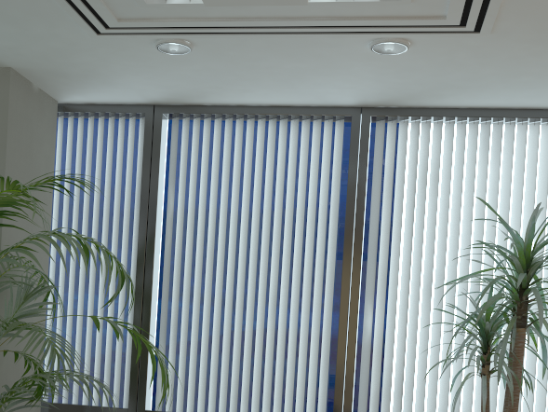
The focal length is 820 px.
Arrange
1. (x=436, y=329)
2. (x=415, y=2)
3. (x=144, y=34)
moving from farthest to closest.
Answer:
(x=436, y=329), (x=144, y=34), (x=415, y=2)

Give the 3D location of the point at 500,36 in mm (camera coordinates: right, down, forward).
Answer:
(1184, -868, 4595)

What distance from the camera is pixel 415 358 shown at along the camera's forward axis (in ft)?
19.0

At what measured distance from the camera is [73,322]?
6.22 metres

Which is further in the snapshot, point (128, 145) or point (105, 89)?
point (128, 145)

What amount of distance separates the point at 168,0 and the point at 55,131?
2.25 m

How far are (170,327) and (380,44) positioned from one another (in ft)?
8.58

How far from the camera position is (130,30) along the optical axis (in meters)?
4.70

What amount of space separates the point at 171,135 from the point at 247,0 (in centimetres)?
264

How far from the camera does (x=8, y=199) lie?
4.43 m

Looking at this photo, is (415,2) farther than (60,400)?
No

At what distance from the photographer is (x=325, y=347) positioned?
5.90 meters

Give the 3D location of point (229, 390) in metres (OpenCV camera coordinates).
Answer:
(-0.33, 1.36, 5.98)

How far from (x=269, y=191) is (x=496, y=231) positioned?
1640mm

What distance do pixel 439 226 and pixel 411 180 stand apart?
387mm

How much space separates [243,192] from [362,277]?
1.08 metres

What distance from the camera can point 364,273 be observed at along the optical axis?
19.7 ft

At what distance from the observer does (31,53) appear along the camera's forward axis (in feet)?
17.1

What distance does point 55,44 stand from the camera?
16.5 feet

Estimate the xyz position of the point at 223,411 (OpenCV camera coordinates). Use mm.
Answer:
(-367, 1503, 5906)

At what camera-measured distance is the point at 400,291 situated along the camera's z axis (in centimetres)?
592

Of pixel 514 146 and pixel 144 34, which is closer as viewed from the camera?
pixel 144 34

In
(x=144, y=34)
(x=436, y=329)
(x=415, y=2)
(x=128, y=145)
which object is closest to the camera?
(x=415, y=2)
